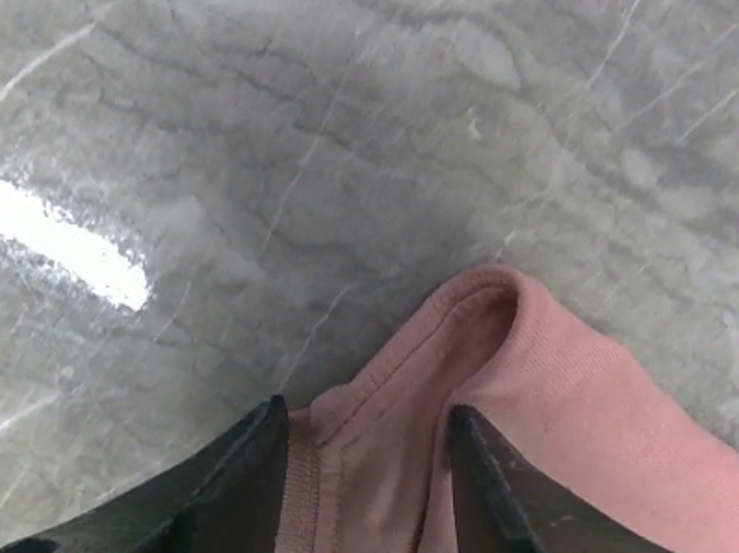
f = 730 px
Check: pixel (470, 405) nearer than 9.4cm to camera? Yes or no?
No
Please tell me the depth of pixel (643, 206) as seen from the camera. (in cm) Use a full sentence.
Looking through the camera, pixel (643, 206) is about 15.1cm away.
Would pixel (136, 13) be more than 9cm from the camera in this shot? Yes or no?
Yes
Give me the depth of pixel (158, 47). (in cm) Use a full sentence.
In camera coordinates, pixel (158, 47) has a depth of 13.0cm.
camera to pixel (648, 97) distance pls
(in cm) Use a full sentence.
The camera sees pixel (648, 97) at a depth of 14.4cm.
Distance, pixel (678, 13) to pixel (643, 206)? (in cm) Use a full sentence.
Pixel (678, 13) and pixel (643, 206) are 3.7cm apart.
